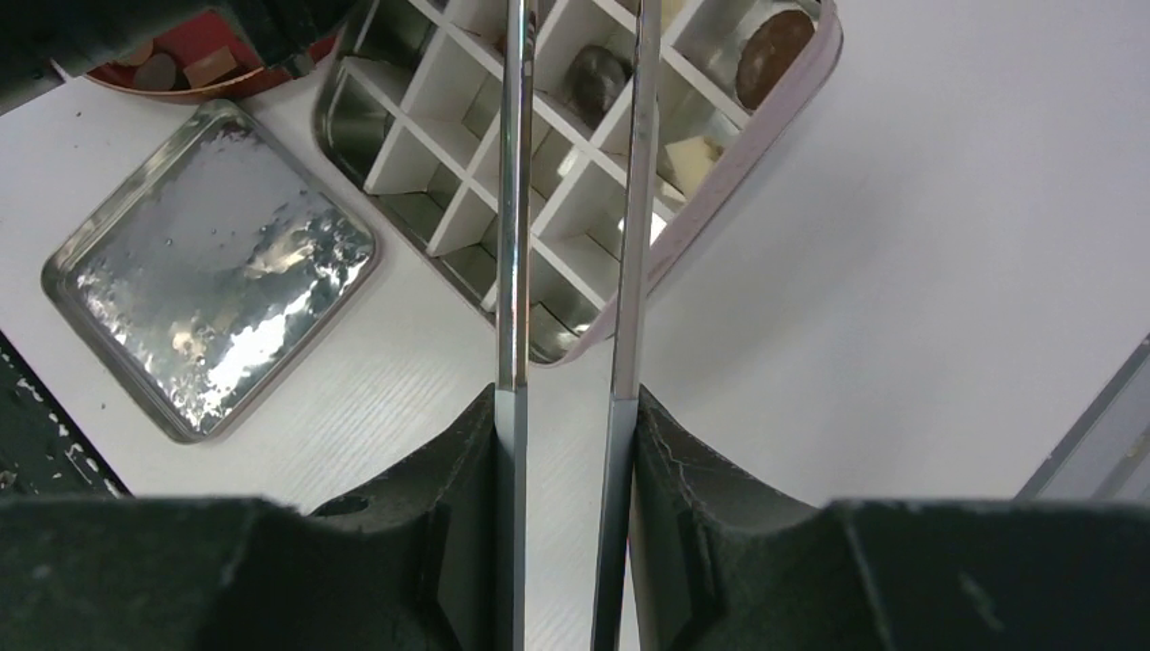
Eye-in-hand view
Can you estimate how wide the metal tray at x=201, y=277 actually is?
Around 18.8 cm across.
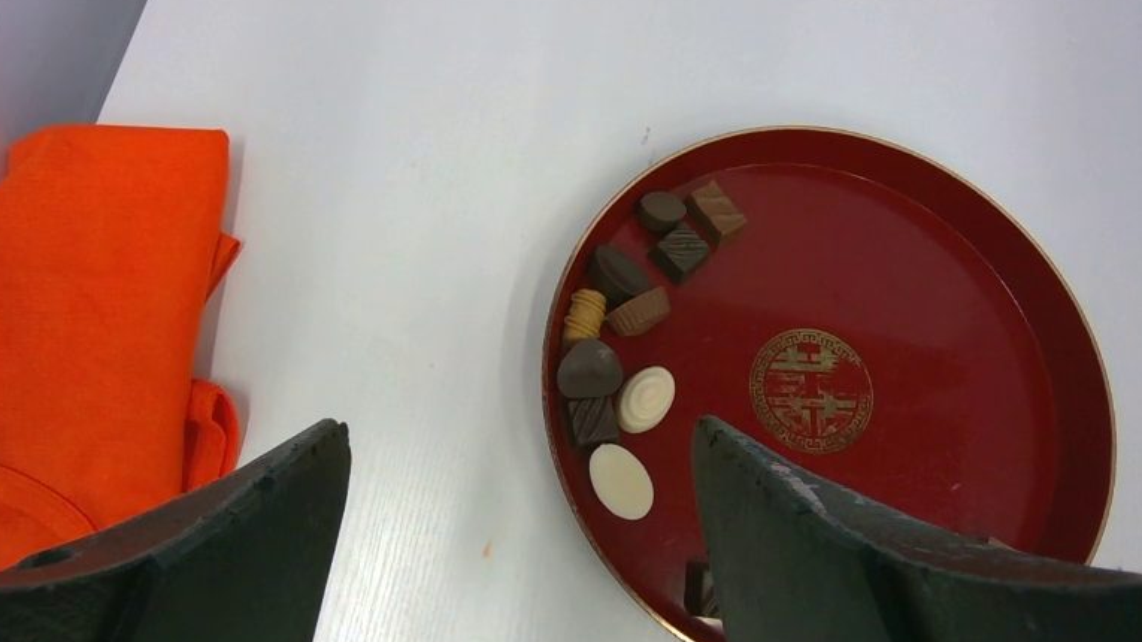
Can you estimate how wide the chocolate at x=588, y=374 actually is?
Around 3.3 cm across.
